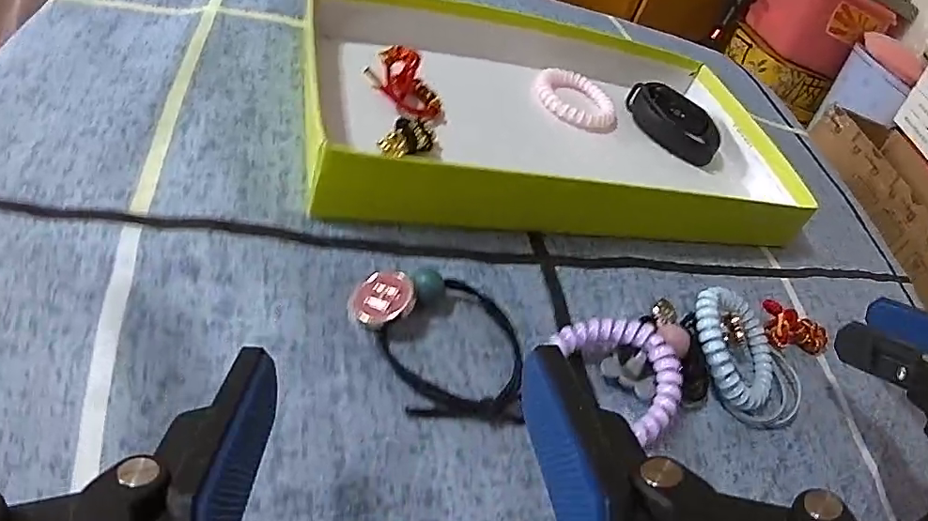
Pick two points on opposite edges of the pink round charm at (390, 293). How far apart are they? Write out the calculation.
True size ~ 2.2 cm
Endpoints: (351, 314), (412, 282)
Size in pixels = sqrt((412 - 351)**2 + (314 - 282)**2) = 69 px
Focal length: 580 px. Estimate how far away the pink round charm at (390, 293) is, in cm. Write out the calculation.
Depth = focal length * true size / size in pixels = 580 * 2.2 / 69 = 18.5 cm
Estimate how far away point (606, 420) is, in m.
0.09
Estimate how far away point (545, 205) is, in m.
0.22
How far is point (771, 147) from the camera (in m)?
0.30
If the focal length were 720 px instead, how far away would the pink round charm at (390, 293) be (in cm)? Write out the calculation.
Depth = focal length * true size / size in pixels = 720 * 2.2 / 69 = 23.0 cm
